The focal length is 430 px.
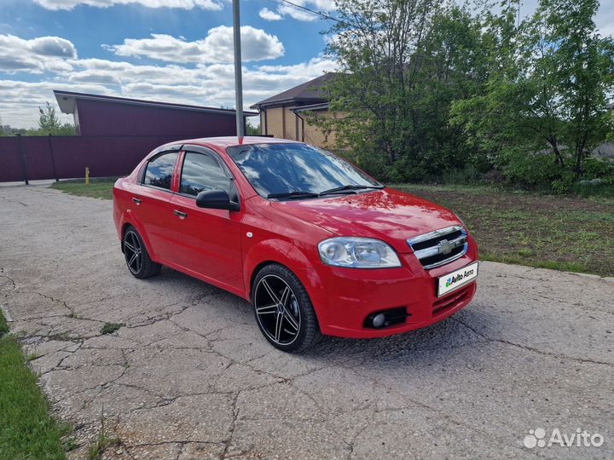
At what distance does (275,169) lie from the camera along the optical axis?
393 cm

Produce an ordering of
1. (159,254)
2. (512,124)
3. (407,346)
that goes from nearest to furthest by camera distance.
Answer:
1. (407,346)
2. (159,254)
3. (512,124)

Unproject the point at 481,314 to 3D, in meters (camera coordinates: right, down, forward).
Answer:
(1.59, 0.77, 3.91)

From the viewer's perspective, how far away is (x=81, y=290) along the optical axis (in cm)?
485

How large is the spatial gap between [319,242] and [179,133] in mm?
27286

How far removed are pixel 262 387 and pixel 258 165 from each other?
6.40ft

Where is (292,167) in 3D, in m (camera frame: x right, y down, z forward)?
(-0.14, -0.59, 4.04)

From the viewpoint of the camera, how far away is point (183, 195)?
4273 mm

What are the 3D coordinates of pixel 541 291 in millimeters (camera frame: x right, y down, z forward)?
(2426, 638, 4434)

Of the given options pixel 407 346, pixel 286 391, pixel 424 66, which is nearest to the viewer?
pixel 286 391

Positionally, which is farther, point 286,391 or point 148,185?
point 148,185

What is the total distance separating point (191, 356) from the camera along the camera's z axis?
10.8ft

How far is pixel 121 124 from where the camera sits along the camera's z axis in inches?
1022

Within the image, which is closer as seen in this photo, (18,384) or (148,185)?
(18,384)

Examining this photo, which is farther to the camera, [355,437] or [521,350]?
[521,350]

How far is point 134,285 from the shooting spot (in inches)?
197

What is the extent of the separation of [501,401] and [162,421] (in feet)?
6.71

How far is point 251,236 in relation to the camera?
3.44 metres

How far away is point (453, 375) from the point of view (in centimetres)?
293

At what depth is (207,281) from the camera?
4.12m

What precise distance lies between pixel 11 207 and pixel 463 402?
42.5ft

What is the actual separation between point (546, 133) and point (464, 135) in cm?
312

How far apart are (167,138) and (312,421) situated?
23.5 m
